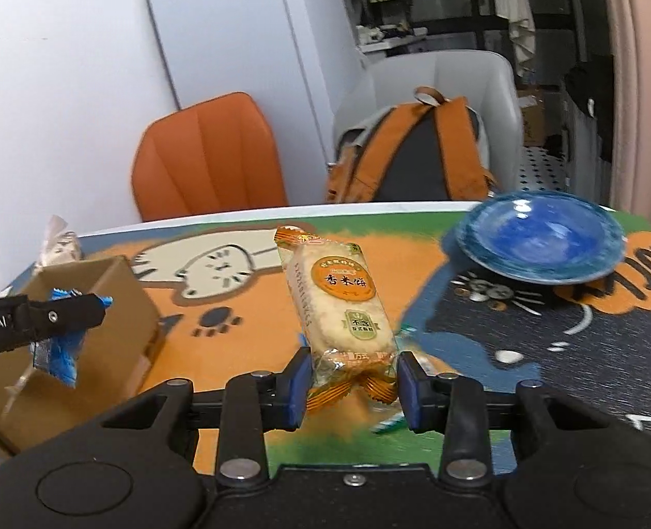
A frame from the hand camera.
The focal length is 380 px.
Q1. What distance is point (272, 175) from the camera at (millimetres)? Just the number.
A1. 1051

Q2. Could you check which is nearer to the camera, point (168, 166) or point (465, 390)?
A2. point (465, 390)

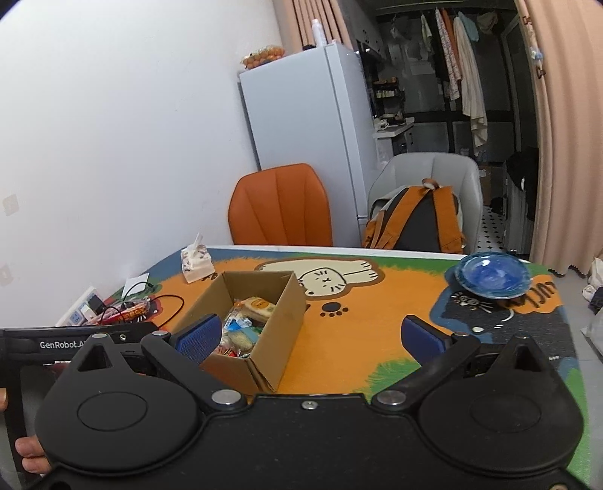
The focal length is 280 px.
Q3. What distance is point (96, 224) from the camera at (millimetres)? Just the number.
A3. 723

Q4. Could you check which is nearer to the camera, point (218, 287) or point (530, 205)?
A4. point (218, 287)

